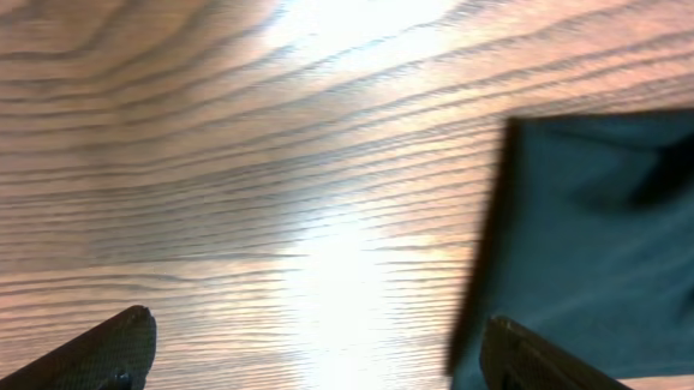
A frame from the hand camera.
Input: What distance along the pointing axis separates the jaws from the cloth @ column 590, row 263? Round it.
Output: approximately 5 in
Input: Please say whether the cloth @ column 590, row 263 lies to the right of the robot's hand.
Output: yep
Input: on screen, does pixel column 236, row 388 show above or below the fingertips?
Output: below
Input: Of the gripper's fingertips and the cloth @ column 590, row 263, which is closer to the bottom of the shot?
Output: the gripper's fingertips
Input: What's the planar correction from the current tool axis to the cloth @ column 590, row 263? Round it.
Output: 6 in right / 3 in down
